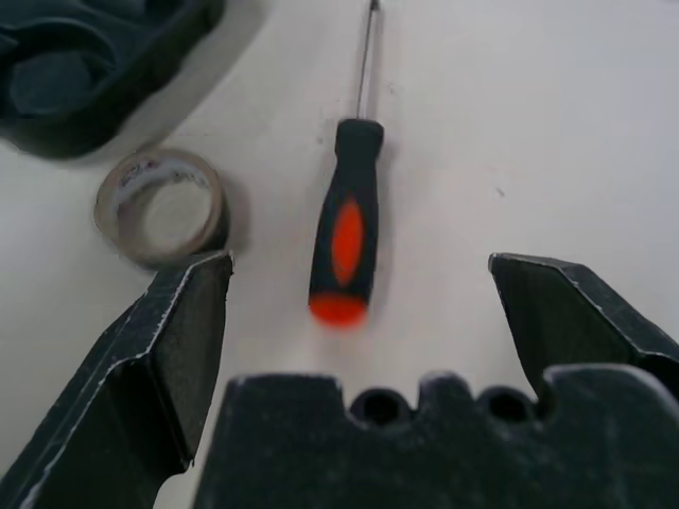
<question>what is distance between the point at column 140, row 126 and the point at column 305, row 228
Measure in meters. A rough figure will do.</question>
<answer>0.09 m.</answer>
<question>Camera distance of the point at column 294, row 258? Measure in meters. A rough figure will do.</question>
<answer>0.17 m.</answer>
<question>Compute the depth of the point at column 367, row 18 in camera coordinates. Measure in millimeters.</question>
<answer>235 mm.</answer>
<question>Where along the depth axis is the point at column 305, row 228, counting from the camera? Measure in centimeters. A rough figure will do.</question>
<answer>18 cm.</answer>
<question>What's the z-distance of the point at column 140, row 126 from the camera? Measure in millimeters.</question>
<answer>195 mm.</answer>
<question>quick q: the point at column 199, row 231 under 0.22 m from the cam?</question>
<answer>Yes.</answer>
